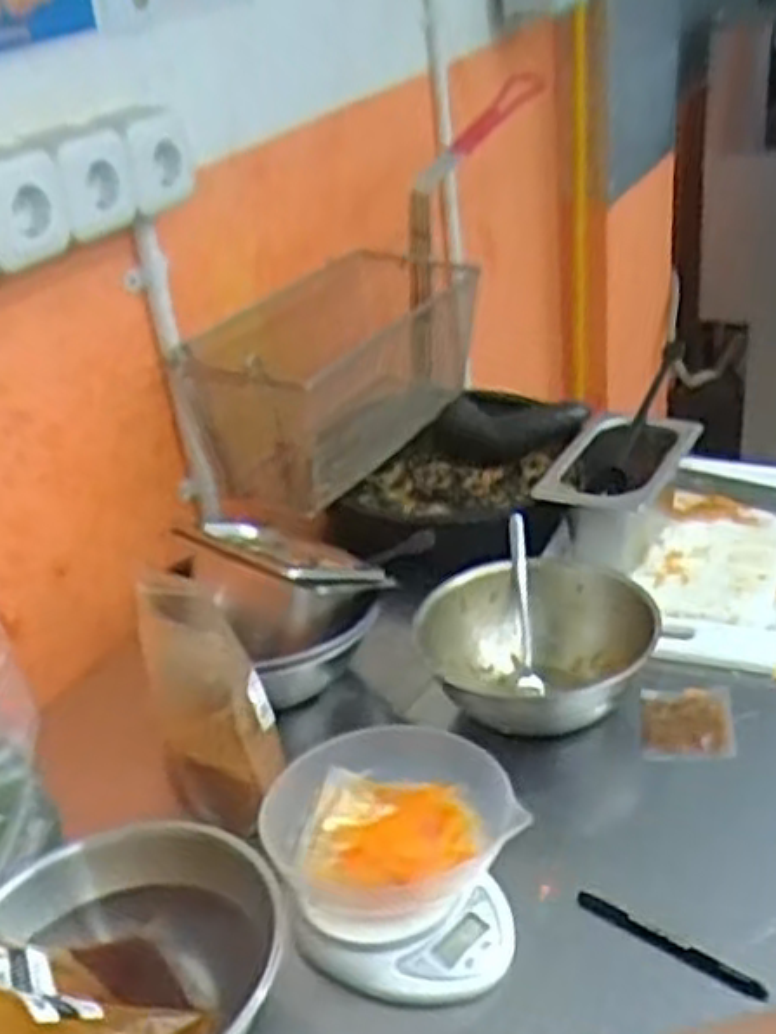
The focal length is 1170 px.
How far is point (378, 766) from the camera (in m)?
0.749
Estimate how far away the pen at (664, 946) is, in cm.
74.7
